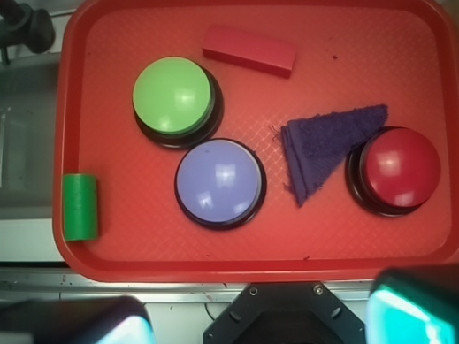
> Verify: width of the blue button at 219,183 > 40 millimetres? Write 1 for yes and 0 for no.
1
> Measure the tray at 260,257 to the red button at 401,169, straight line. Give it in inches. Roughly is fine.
Around 6 inches, point to point.
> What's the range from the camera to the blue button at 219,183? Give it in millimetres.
The camera is 254 millimetres from the blue button at 219,183.
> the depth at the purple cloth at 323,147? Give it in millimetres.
Approximately 274 millimetres.
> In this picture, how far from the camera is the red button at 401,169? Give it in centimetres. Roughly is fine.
Depth: 25 centimetres.
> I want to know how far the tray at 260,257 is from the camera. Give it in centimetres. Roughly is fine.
Looks like 28 centimetres.
